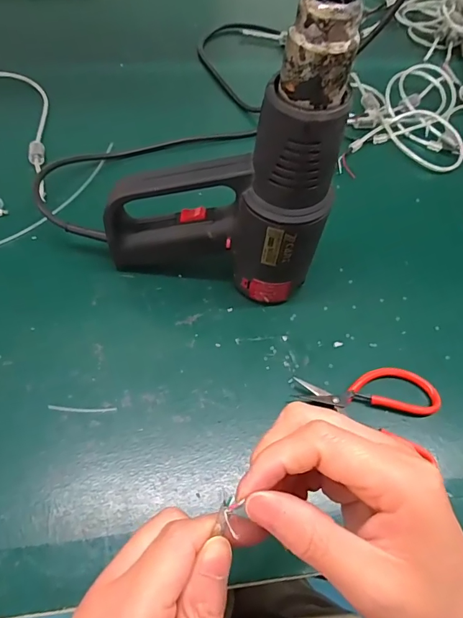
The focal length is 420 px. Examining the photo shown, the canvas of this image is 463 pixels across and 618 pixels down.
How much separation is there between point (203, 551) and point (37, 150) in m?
0.453

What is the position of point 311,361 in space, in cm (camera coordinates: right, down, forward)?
(6.9, 4.6, 36.2)

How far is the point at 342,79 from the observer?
9.36 inches

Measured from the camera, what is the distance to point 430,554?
0.487 feet

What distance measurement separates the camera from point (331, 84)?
238 millimetres

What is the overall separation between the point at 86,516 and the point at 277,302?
23.1 cm

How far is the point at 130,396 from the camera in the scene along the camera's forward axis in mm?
331

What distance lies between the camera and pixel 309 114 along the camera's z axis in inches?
9.66

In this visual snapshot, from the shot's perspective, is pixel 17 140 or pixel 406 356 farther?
pixel 17 140

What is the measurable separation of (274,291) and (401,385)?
0.133 metres

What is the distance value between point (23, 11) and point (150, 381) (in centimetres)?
65.2

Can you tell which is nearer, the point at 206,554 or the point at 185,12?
the point at 206,554

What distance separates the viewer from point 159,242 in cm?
36.2

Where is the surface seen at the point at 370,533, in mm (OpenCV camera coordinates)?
(53, 85, 158)

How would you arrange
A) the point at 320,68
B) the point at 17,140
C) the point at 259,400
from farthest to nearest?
the point at 17,140 → the point at 259,400 → the point at 320,68

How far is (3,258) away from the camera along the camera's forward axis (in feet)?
1.295

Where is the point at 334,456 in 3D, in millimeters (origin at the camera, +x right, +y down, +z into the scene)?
(39, 55, 156)

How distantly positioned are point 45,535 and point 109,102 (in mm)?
493

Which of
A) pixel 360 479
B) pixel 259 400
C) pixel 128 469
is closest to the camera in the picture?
pixel 360 479

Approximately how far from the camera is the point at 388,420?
0.337m

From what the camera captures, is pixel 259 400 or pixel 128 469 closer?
pixel 128 469

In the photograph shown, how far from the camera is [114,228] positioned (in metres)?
0.353

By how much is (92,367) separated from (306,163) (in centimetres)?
22.7
